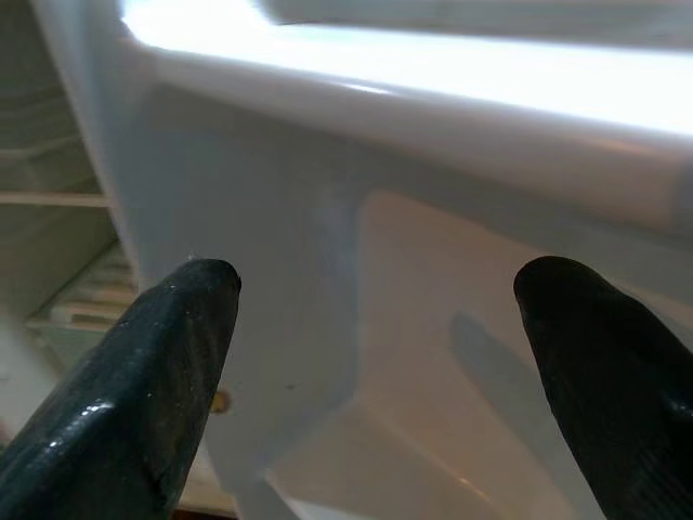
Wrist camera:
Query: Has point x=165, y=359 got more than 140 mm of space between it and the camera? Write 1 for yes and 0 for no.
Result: 0
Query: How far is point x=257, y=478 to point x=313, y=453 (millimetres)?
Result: ~31 mm
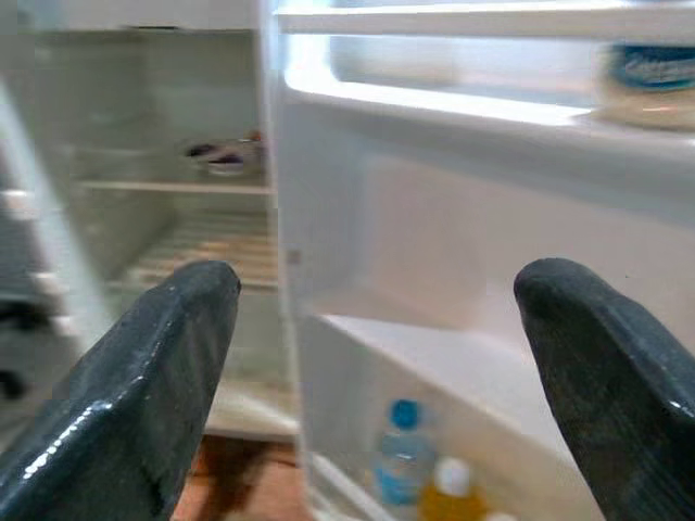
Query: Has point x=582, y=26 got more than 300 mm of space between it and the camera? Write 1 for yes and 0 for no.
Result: 0
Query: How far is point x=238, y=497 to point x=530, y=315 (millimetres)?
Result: ~954 mm
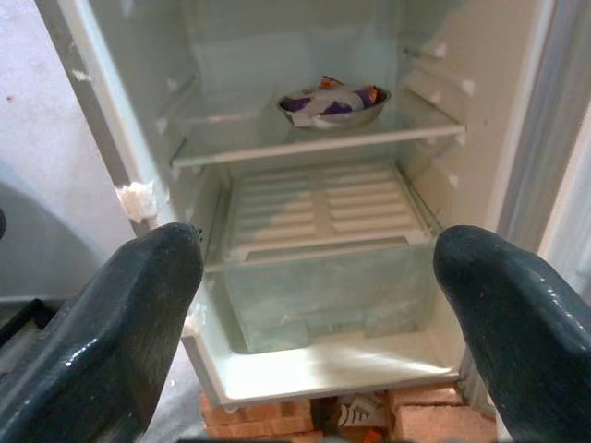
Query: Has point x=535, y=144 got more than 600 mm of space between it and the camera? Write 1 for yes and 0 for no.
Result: 0
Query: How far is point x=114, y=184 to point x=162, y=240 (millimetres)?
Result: ~353 mm
